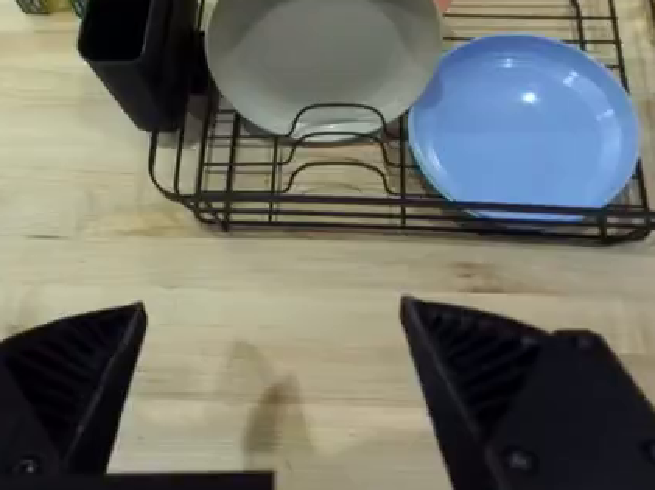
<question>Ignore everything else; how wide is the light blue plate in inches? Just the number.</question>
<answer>7.0</answer>
